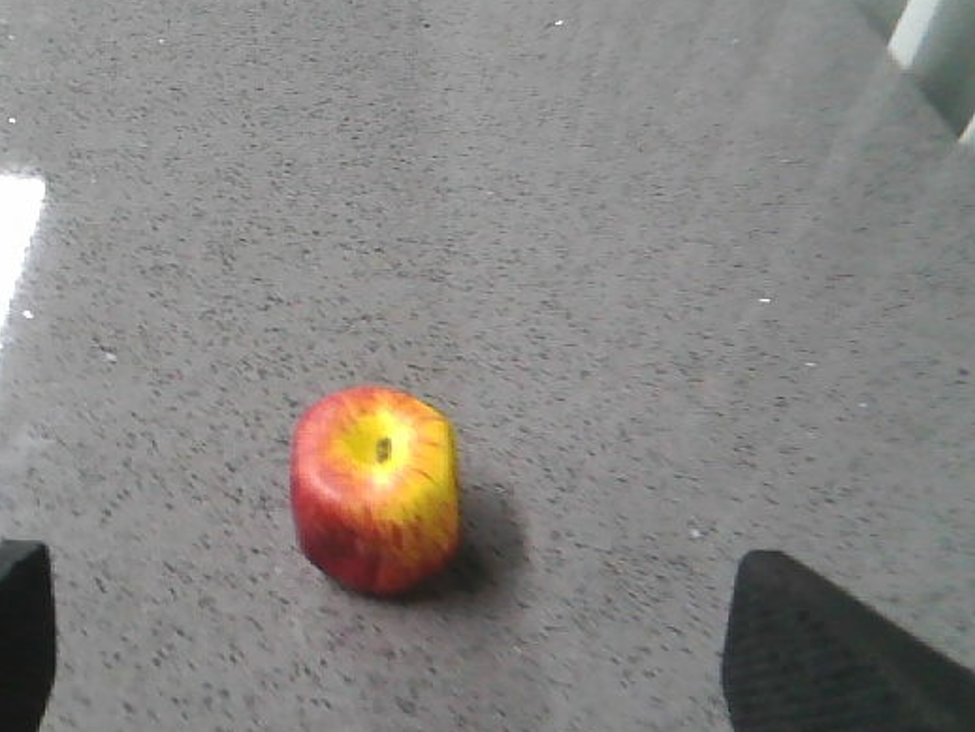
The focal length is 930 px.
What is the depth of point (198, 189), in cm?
52.8
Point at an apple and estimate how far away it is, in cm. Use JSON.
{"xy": [375, 509], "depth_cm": 32.2}
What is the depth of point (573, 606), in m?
0.37
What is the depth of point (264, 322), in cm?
46.3
